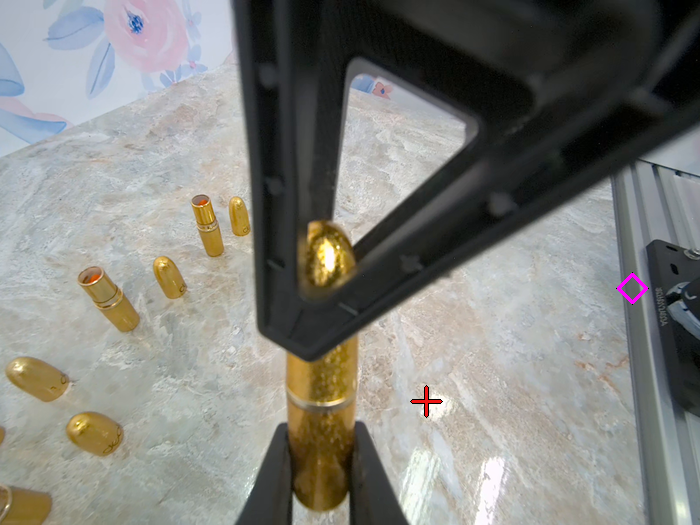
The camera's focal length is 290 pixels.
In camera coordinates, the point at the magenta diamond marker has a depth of 13.0in.
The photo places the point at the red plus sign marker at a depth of 9.0in.
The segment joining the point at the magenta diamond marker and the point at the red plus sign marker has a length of 10.4in.
